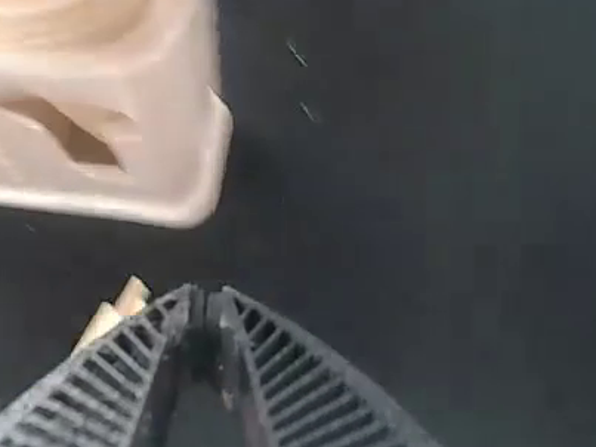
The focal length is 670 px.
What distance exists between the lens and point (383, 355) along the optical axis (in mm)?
300

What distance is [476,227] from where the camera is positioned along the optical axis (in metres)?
0.314

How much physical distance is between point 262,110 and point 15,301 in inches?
5.66

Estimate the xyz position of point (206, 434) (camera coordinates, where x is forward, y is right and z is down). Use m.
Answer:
(0.289, -0.039, 0.089)

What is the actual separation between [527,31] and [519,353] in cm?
15.4

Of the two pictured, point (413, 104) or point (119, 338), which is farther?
point (413, 104)

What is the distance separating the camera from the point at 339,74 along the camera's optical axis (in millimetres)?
327

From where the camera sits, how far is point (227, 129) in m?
0.315

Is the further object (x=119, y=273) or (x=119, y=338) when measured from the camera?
(x=119, y=273)

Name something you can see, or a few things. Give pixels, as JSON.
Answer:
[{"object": "basket", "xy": [82, 147]}]

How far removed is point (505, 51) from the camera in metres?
0.333

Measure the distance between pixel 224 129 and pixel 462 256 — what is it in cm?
12.4

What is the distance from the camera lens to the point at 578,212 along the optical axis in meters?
0.318

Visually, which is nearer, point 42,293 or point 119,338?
point 119,338

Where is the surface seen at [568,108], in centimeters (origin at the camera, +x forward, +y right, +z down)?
(32.8, 12.8, -5.5)

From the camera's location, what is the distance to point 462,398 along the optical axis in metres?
0.298

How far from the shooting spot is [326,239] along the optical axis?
31.0cm

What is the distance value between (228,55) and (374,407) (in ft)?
0.849
